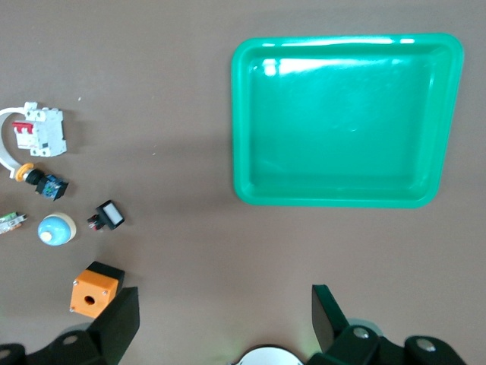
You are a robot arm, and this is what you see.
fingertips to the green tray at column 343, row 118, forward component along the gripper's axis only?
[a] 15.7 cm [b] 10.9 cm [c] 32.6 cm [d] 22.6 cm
c
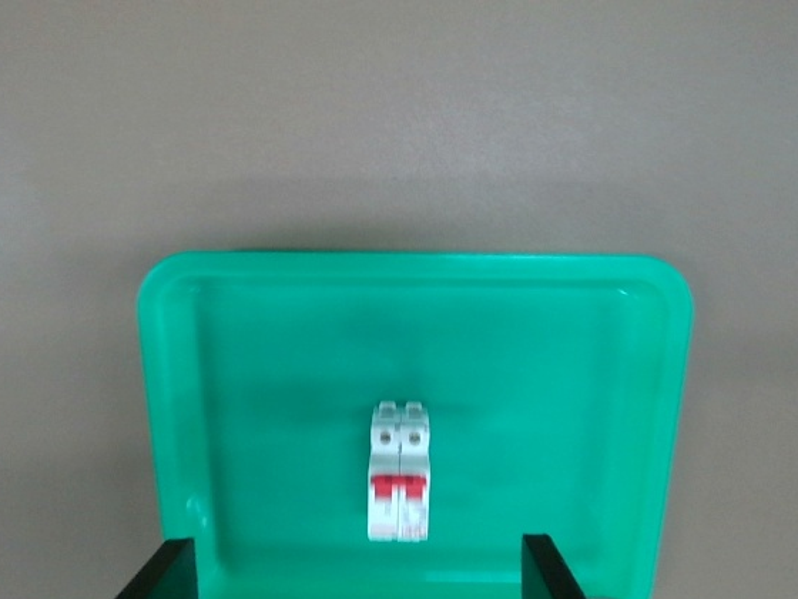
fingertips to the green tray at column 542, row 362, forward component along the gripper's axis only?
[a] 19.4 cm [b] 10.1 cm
a
